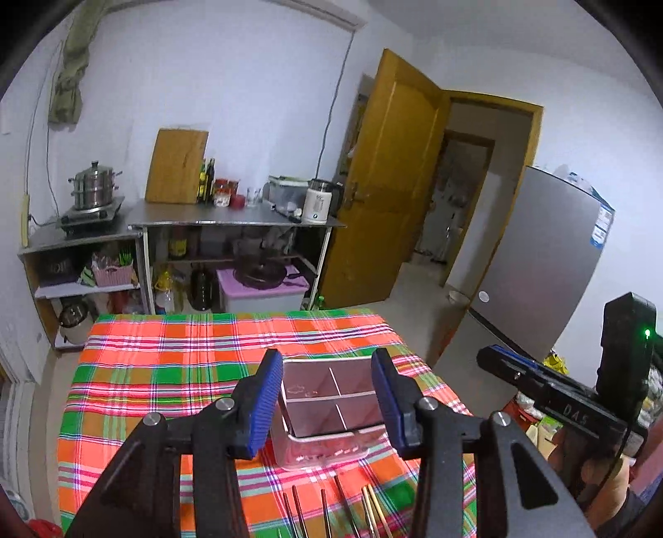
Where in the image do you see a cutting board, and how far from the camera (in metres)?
[175, 166], 1.134 metres

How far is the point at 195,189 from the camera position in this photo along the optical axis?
4.082 ft

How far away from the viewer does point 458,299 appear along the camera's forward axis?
8.747 ft

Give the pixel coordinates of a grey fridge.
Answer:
[550,264]

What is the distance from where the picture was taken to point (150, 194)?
1.14 m

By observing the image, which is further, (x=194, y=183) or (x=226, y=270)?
(x=226, y=270)

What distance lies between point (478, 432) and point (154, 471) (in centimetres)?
9.7

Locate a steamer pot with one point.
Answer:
(95, 188)

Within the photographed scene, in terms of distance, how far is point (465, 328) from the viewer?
3.788 ft

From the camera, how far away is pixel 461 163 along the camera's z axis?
294.9 cm

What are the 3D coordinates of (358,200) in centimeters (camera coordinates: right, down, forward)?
(19.3, -57.5, 157.7)

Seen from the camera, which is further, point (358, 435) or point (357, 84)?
point (357, 84)

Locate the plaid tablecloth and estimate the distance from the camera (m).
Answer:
[165, 373], 0.360 m

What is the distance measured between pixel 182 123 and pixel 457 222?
3975 millimetres

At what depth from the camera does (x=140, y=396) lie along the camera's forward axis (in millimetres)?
301

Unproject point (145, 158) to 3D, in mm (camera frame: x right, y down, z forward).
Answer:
(-1056, -755, 1036)

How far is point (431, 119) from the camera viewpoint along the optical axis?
1.51 metres

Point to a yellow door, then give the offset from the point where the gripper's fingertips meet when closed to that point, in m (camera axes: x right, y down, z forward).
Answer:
[389,186], offset (0.430, -0.764, 1.531)

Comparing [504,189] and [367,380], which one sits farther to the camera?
[504,189]

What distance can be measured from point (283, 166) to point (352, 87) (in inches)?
32.02

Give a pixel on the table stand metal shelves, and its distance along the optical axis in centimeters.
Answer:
(231, 223), 111.7 centimeters

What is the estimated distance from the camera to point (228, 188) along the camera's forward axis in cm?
137.4

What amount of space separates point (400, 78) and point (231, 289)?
173.0 centimetres
